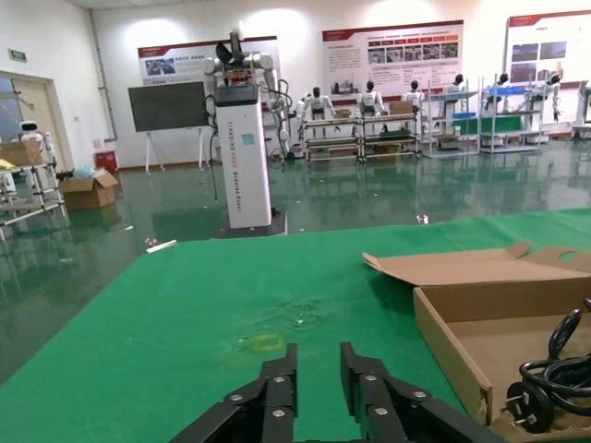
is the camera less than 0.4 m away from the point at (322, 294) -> nope
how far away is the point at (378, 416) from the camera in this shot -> 0.11 m
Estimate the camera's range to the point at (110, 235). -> 3.45 m
